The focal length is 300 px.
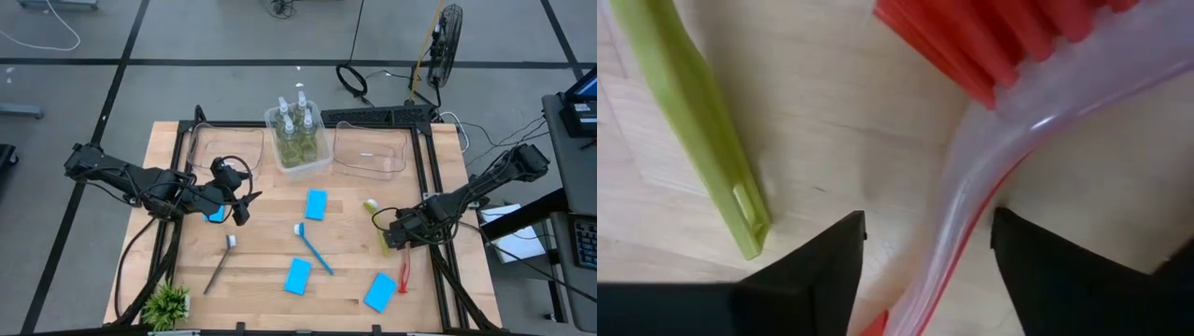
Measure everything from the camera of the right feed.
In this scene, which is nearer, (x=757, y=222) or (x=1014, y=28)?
(x=1014, y=28)

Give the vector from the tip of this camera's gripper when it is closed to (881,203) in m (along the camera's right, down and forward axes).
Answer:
(-0.016, -0.005, 0.007)

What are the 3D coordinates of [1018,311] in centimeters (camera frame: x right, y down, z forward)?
(3.5, 4.2, 8.7)

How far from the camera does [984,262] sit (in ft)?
0.41

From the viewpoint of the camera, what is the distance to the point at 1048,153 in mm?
92

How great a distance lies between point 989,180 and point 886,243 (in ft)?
0.20

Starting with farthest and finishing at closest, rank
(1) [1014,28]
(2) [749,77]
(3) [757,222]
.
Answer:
(3) [757,222]
(2) [749,77]
(1) [1014,28]

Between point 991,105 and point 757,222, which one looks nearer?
point 991,105

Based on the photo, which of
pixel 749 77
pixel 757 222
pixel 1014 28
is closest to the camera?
pixel 1014 28

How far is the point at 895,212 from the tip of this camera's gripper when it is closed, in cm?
1.4

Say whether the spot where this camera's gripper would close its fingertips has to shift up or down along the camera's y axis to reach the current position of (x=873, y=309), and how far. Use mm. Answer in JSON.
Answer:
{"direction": "down", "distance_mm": 59}

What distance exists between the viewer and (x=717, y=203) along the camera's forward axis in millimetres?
98

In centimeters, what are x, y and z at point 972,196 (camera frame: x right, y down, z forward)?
(2.3, 0.8, 9.0)

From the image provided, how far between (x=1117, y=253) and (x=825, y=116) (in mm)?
117

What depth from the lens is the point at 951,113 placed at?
9.0 cm

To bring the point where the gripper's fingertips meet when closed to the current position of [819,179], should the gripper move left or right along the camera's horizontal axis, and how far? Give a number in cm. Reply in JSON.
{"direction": "left", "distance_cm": 4.0}

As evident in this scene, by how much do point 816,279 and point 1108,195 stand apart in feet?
0.31

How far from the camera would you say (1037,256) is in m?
0.08

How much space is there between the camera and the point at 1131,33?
64mm

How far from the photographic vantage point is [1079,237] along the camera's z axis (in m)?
0.11

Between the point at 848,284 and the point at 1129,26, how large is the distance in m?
0.09

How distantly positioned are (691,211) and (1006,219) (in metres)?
0.14

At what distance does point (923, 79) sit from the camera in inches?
3.35

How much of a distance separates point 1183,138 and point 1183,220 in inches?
1.31

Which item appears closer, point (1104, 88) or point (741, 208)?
point (1104, 88)

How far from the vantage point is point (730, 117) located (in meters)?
0.10

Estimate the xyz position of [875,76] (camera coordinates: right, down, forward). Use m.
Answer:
(-0.006, -0.027, 0.087)
